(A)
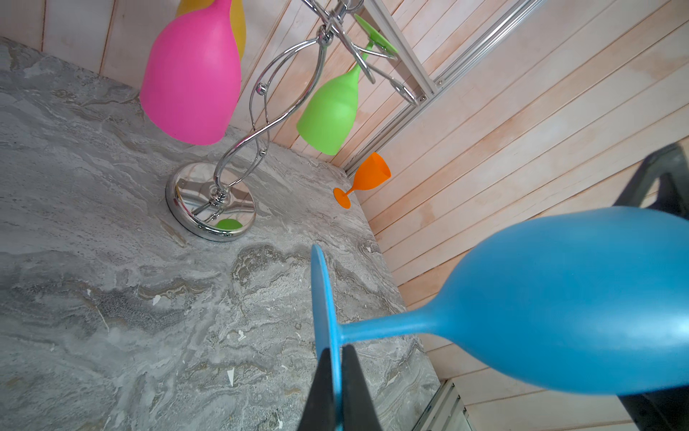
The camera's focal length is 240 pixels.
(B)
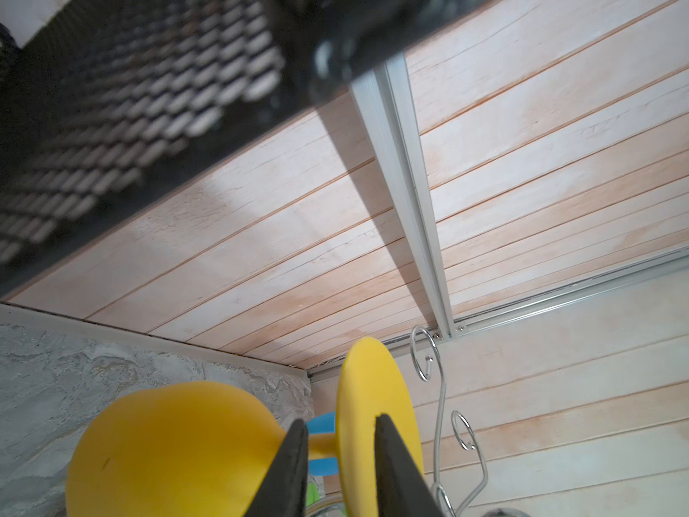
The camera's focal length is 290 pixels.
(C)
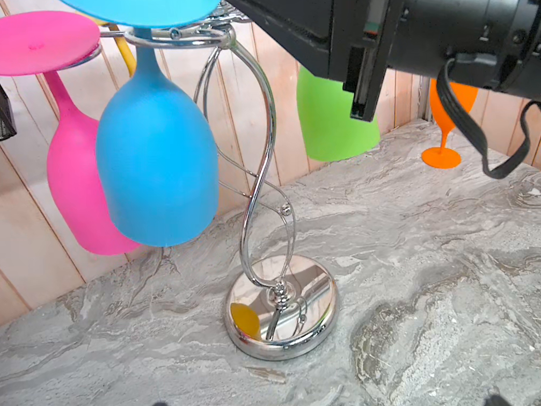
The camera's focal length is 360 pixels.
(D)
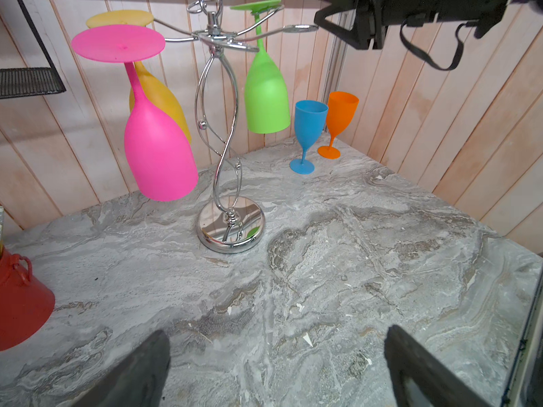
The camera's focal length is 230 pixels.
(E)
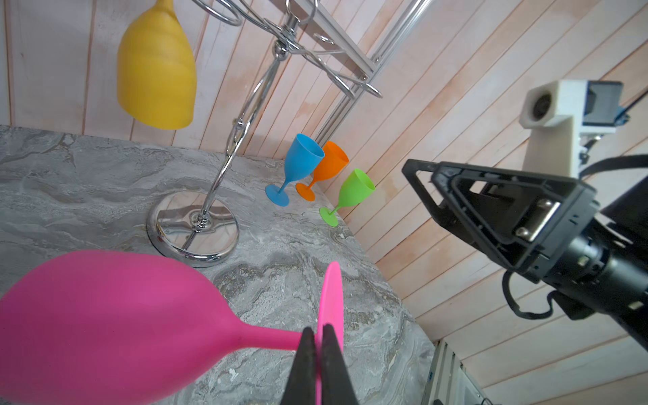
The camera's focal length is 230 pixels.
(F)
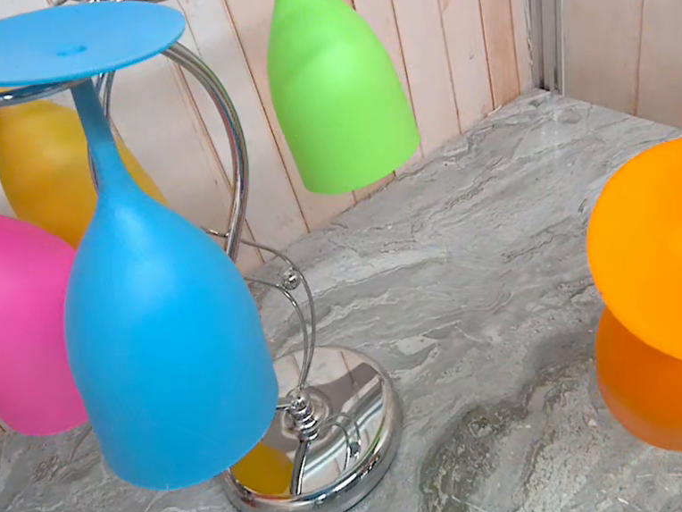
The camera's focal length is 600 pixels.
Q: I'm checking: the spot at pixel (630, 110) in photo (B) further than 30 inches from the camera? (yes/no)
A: No.
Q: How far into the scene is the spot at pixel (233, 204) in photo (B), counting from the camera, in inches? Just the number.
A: 10.3
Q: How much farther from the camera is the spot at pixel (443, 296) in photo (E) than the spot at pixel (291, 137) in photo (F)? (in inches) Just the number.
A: 12.4
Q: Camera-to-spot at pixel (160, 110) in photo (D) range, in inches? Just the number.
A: 10.7
